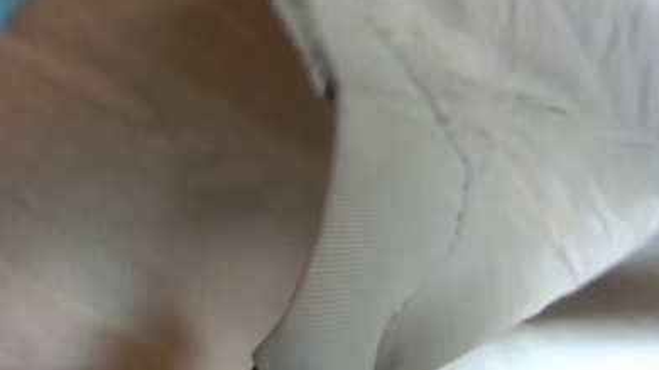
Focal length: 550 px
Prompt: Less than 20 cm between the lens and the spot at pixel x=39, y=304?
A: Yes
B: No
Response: B

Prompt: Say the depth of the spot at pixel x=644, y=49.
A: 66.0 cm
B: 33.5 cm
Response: B

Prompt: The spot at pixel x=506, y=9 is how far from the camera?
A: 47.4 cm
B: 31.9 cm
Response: B

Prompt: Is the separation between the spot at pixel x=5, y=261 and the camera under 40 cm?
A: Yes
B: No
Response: A

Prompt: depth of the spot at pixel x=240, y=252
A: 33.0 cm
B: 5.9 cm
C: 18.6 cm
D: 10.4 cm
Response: A

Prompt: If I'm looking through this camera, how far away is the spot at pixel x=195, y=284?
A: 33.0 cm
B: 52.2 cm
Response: A

